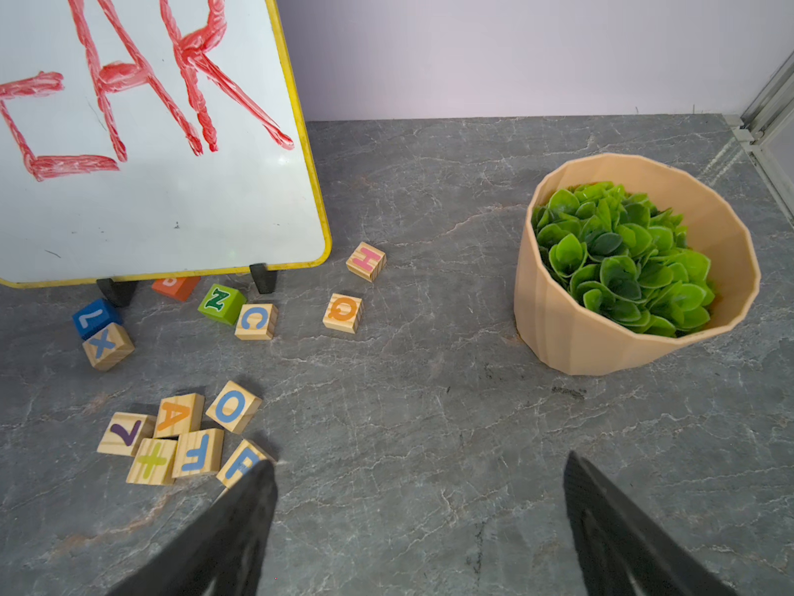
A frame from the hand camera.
Pushing the leafy plant pot located at <583, 344> leftward: does that bring it nearer the image centre? Yes.
With pixel x increasing to the right, is the block located at <232, 410>'s x-coordinate minus the image centre's x negative or positive? Negative.
If I nudge the block located at <232, 410> away from the blue-lettered cube located at <100, 313>, which way does it travel in the photo, left or right? Right.
